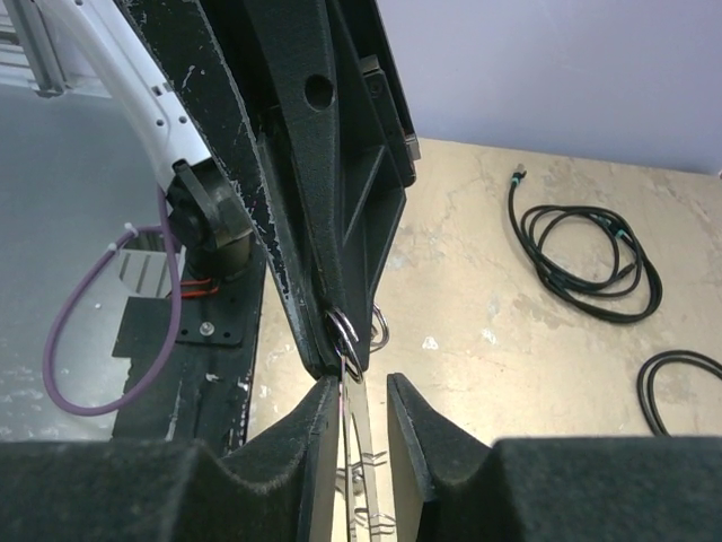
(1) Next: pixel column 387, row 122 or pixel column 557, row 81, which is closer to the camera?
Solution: pixel column 387, row 122
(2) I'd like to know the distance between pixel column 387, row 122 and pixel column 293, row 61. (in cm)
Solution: 5.0cm
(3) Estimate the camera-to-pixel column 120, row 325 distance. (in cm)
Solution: 47.4cm
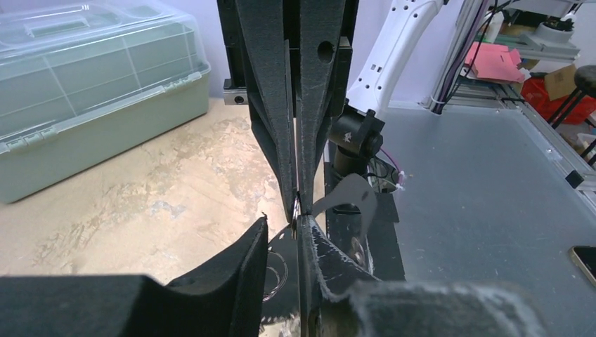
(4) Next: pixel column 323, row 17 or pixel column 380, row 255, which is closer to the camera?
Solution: pixel column 323, row 17
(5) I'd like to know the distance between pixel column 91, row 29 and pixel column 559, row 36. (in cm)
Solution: 140.9cm
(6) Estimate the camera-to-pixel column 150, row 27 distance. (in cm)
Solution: 50.5cm
